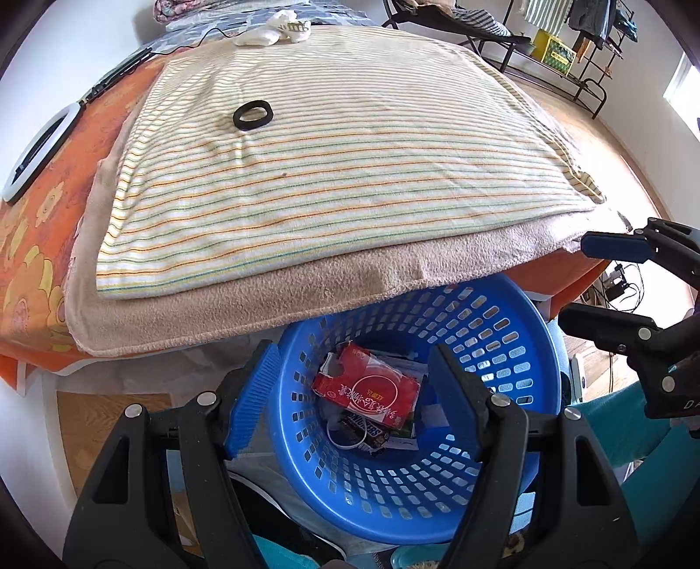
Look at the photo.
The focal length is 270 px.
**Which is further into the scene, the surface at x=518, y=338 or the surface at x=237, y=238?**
the surface at x=518, y=338

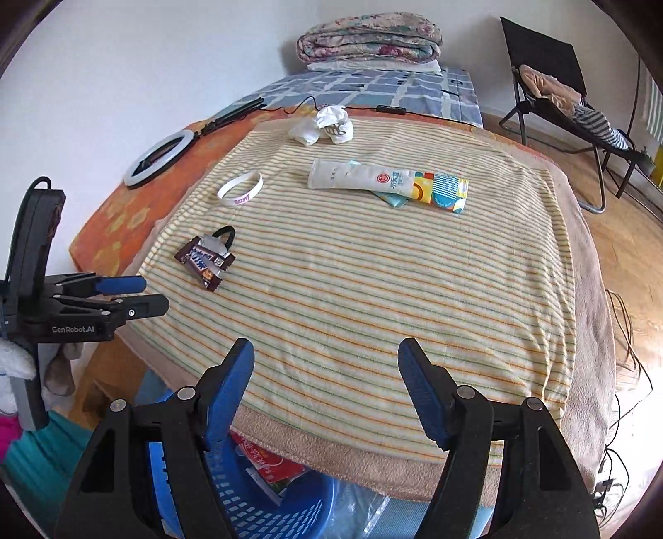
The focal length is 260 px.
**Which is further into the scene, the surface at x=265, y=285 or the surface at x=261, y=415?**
the surface at x=265, y=285

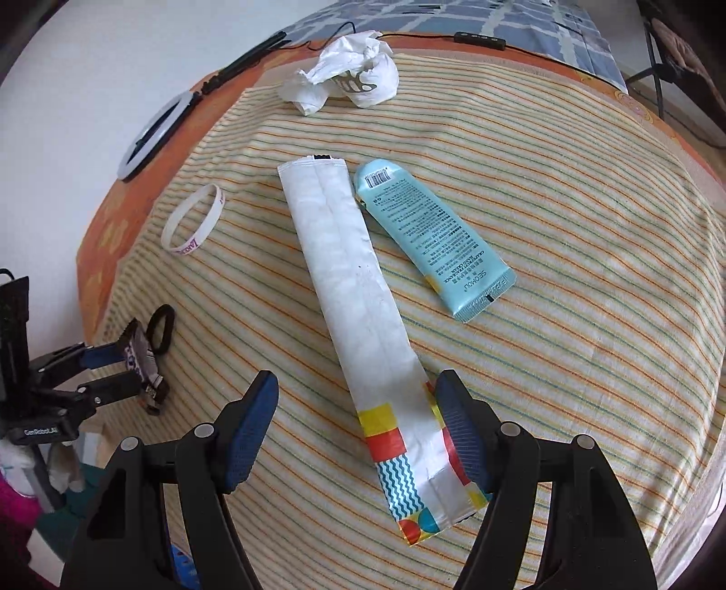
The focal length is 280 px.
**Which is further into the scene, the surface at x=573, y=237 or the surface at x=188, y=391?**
the surface at x=188, y=391

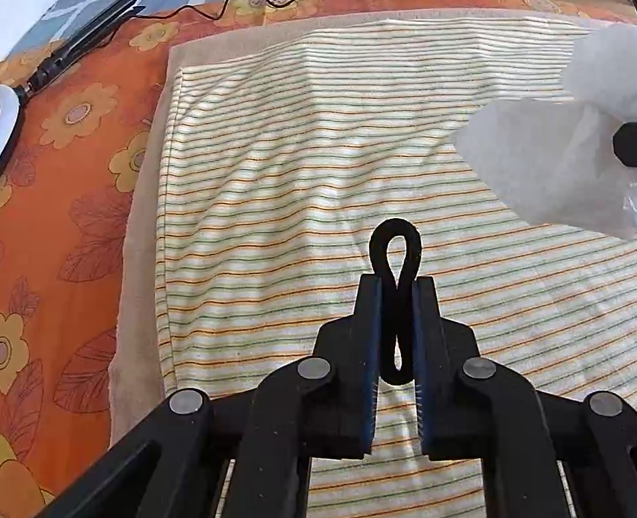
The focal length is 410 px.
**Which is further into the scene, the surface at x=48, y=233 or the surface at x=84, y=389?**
the surface at x=48, y=233

